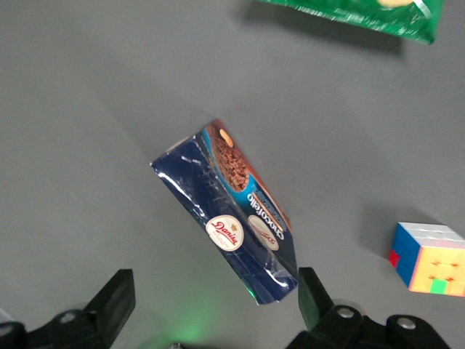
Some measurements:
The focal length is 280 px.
How far does the box seen at (229,211) sit to either side of the jaws in m? Number only. Use signs: + is right. Not visible? Then just say 'can't see it'. +0.009
